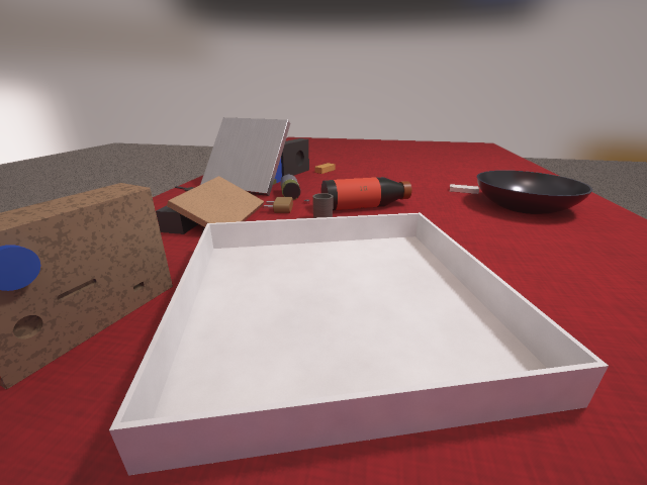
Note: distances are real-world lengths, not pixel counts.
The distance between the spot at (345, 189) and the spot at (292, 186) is 4.3 inches.
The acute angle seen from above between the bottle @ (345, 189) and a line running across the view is 14°.
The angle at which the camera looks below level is 25°.
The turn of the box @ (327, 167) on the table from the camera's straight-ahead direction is 37°.
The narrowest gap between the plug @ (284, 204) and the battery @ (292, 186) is 1.1 inches.
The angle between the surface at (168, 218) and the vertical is 0°.
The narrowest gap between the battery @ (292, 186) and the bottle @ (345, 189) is 1.9 inches.
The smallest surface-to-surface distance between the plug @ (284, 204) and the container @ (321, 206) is 1.7 inches.
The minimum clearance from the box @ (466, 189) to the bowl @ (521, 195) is 0.8 inches.
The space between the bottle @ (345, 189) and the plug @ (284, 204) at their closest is 1.9 inches.
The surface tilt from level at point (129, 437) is 90°.
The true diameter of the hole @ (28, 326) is 0.6 inches.
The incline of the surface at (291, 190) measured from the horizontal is 90°.
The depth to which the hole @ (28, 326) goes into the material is 0.2 inches.
